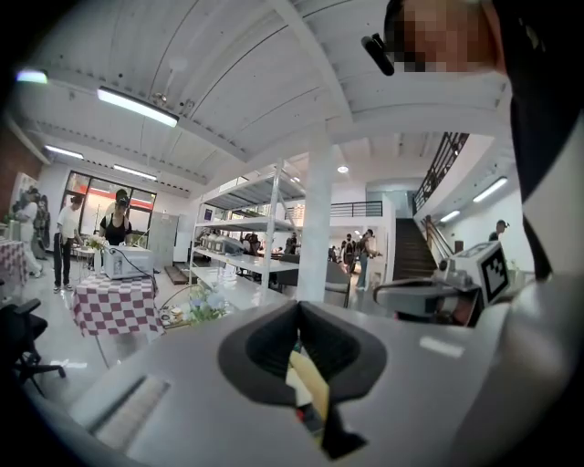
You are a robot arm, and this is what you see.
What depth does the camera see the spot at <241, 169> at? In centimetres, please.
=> The camera is 254.9 centimetres from the spot at <241, 169>.
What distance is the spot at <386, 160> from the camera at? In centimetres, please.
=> Its depth is about 566.8 centimetres.
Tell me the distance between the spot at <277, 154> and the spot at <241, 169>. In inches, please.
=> They're about 38.7 inches apart.
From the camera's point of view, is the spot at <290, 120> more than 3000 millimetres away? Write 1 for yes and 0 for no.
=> 0
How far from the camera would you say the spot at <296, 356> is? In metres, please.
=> Depth: 0.508 metres.
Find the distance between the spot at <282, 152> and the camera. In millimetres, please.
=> It's 1947 millimetres away.
